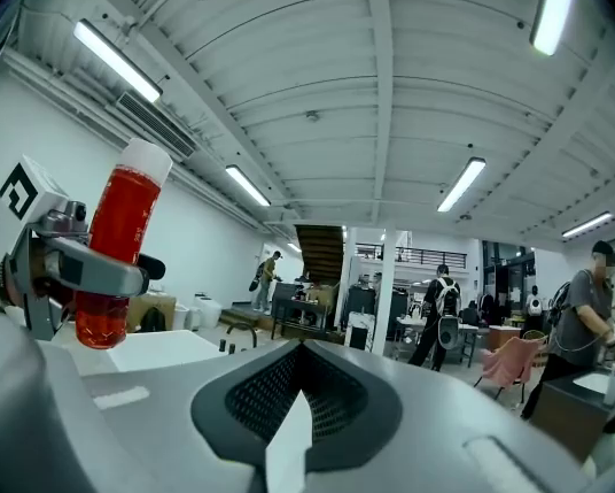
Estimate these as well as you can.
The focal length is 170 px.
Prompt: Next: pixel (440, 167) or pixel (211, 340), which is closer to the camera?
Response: pixel (440, 167)

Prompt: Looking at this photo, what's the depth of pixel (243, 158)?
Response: about 2.42 m

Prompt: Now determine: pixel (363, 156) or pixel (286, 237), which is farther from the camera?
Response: pixel (286, 237)

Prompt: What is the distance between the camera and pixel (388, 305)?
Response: about 3.07 m

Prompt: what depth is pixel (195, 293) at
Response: about 3.18 m

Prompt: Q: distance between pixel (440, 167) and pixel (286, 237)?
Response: about 4.18 m

